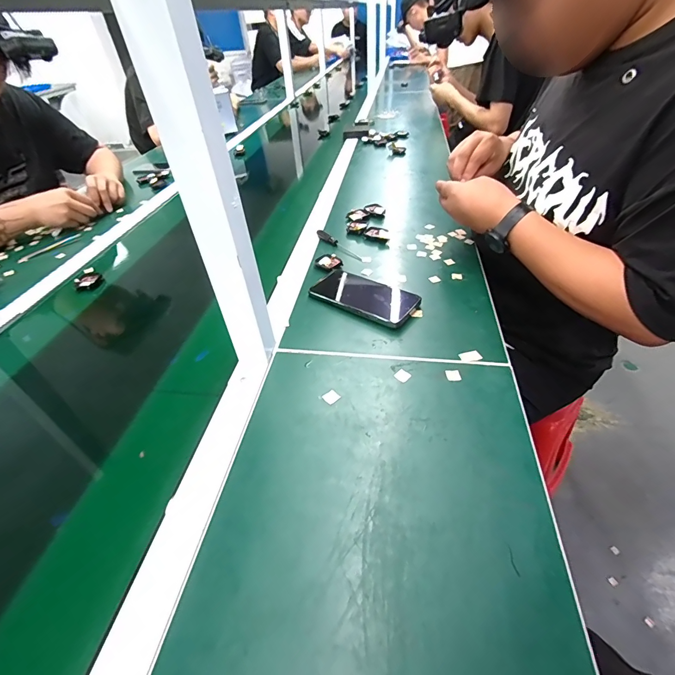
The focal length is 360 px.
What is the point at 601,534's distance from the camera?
3.127 feet

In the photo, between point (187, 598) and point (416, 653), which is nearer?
point (416, 653)

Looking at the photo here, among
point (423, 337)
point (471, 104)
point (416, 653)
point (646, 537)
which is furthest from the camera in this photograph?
point (471, 104)

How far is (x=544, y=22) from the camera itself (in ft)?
1.461

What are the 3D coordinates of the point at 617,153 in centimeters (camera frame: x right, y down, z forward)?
(33.3, -21.9, 43.0)

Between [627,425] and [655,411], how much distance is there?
136 millimetres

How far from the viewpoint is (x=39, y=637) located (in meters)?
0.311

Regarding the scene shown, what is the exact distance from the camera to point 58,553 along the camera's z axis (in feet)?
1.159

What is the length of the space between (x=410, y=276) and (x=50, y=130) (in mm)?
1070

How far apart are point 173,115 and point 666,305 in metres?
0.546

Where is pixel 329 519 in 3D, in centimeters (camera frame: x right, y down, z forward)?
(-0.7, 16.2, 32.1)

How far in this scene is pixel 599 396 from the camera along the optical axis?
128.8cm

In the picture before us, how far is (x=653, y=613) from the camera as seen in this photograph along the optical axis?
2.701 ft

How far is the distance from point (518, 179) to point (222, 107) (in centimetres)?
119.9

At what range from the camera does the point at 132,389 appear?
128.4cm

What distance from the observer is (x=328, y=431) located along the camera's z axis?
391 mm

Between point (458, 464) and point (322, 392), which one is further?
point (322, 392)

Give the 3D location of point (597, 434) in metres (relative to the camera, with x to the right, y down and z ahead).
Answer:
(0.851, 0.317, 1.184)

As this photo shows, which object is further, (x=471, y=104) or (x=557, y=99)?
(x=471, y=104)

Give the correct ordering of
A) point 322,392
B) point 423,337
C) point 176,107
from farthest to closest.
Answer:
point 423,337
point 322,392
point 176,107

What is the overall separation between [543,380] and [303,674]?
0.594m

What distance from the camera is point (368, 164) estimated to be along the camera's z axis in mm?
1086

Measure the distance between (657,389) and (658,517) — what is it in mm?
534
